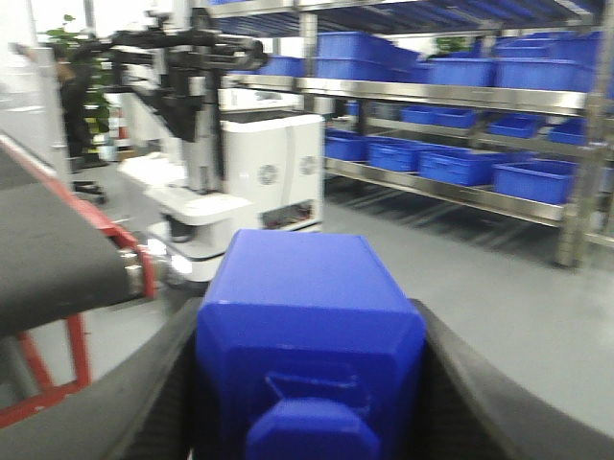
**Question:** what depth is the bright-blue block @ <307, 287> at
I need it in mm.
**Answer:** 102

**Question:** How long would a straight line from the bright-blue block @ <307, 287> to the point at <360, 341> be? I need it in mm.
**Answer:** 17

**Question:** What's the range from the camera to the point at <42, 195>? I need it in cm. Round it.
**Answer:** 117

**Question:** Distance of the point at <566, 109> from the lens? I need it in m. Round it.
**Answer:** 2.23

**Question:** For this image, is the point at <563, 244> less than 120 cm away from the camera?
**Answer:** No

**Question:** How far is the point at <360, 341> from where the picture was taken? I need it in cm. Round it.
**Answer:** 9

